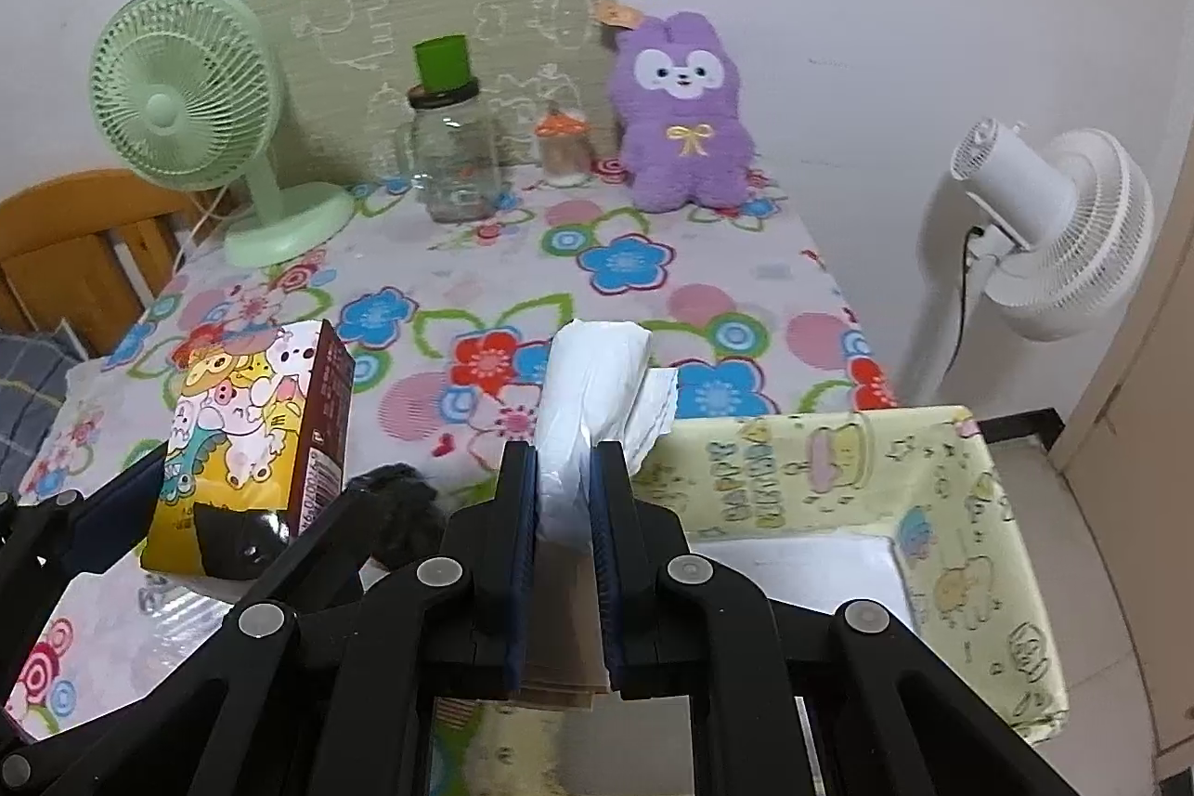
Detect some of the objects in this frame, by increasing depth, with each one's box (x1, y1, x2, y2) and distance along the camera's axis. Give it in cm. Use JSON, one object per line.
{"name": "purple plush toy", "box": [609, 12, 754, 212], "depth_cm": 52.4}
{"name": "glass jar", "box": [396, 78, 502, 223], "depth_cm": 53.4}
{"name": "small orange-lidded jar", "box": [534, 105, 593, 187], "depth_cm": 59.7}

